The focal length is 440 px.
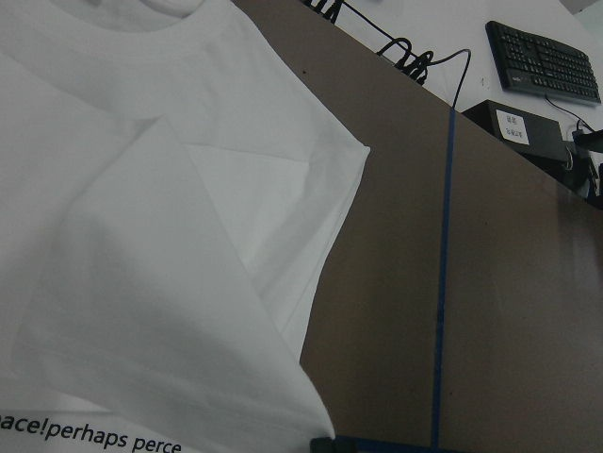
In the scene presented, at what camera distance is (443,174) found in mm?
521

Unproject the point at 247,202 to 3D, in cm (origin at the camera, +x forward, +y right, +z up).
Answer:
(35.8, -4.5, 2.2)

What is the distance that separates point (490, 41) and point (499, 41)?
0.018 m

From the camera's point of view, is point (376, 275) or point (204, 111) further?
point (376, 275)

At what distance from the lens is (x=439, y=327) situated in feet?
1.501

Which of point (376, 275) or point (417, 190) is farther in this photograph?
point (417, 190)

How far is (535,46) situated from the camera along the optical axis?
3.147 ft

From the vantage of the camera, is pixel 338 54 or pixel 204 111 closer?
pixel 204 111

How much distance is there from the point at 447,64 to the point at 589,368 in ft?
1.722

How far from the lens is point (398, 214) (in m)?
0.461

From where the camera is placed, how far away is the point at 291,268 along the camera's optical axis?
1.172 feet

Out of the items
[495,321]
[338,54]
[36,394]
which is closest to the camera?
[36,394]

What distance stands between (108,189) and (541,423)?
545 mm

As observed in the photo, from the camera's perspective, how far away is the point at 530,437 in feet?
1.649

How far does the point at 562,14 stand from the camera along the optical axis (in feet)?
3.742

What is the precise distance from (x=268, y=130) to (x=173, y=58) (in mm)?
95

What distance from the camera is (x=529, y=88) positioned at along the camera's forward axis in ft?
2.947

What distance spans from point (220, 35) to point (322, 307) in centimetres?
25.2

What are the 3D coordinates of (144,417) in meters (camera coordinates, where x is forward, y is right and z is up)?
(0.196, -0.070, -0.084)

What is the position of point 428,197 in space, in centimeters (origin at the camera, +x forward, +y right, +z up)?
(49.6, 14.3, 3.5)

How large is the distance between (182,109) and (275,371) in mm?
241

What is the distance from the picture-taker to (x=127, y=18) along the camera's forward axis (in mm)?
335

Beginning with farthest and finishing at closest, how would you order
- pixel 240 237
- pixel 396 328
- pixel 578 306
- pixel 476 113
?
pixel 476 113, pixel 578 306, pixel 396 328, pixel 240 237
